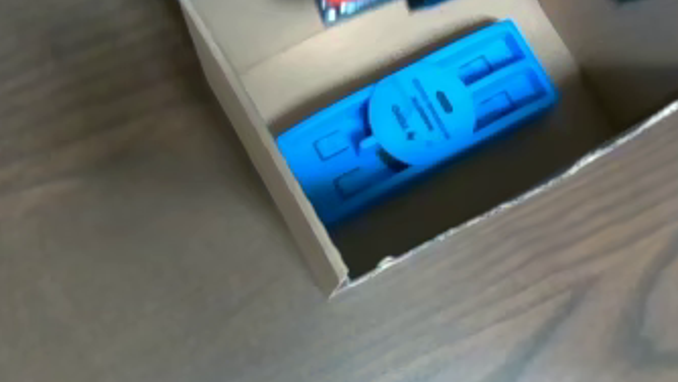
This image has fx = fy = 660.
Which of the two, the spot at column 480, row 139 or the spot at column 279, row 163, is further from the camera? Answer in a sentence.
The spot at column 480, row 139 is the farther one.
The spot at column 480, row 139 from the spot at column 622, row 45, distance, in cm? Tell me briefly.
Roughly 8.3 centimeters in a straight line.
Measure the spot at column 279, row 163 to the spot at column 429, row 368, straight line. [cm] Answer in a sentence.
They're about 14.8 centimeters apart.
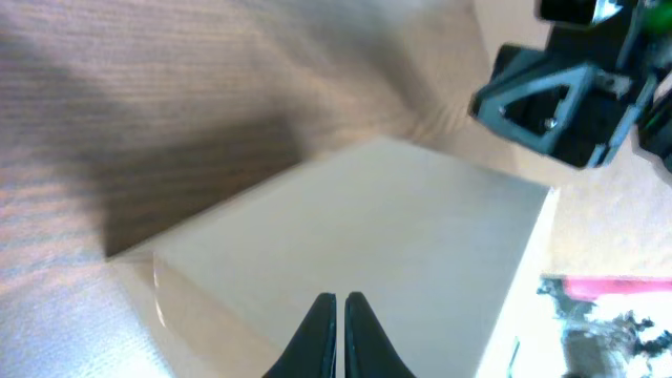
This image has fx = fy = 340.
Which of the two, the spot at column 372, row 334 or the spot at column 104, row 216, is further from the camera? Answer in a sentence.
The spot at column 104, row 216 is the farther one.
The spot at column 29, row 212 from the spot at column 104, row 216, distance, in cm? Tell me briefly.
Roughly 3.7 centimeters in a straight line.
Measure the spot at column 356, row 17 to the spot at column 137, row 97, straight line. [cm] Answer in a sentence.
They're about 33.2 centimeters apart.
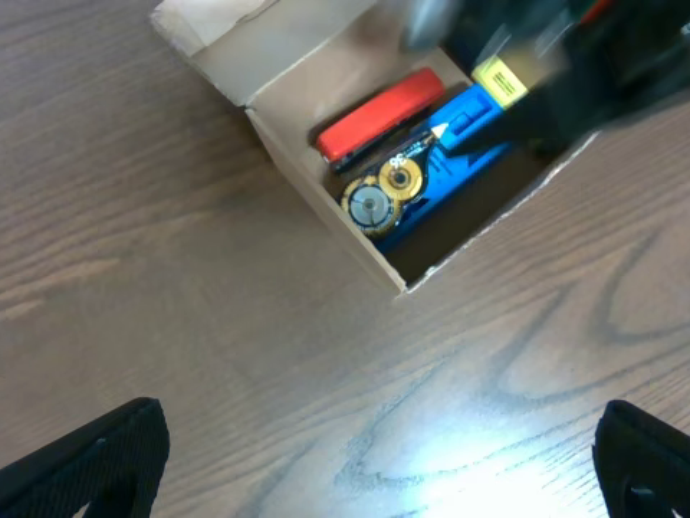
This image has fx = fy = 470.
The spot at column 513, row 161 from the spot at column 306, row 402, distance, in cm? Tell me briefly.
Roughly 23.7 centimeters in a straight line.
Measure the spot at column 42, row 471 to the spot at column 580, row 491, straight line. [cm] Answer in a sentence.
They're about 35.4 centimeters apart.
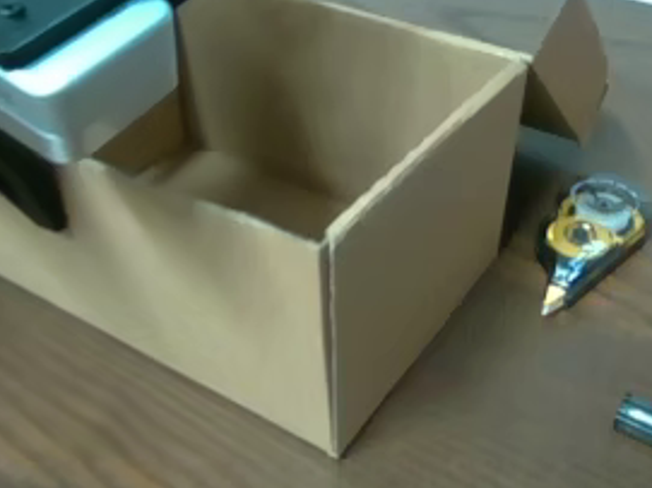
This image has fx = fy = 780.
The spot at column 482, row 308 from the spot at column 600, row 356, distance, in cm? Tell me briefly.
Roughly 5.4 centimeters in a straight line.
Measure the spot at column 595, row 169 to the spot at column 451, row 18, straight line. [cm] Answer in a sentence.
They're about 20.5 centimeters apart.
